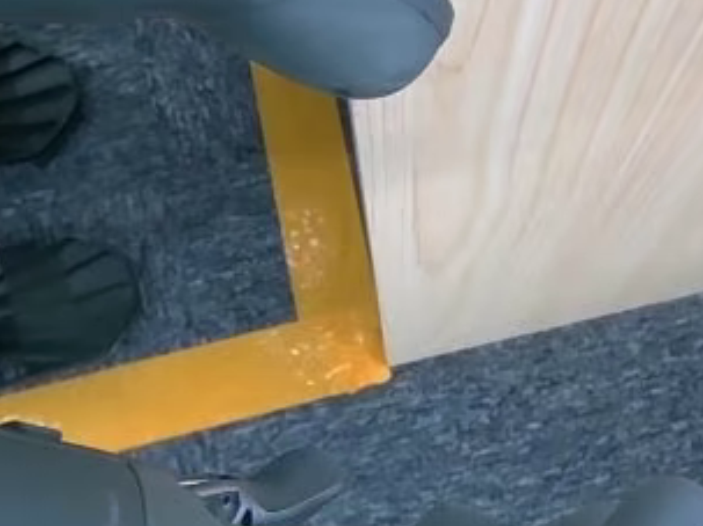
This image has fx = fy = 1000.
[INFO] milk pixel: Not in this picture.
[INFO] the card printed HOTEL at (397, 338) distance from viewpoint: Not in frame.
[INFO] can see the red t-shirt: Nope.
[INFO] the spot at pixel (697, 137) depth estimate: 39.5 cm.
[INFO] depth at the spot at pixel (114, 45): 82.1 cm.
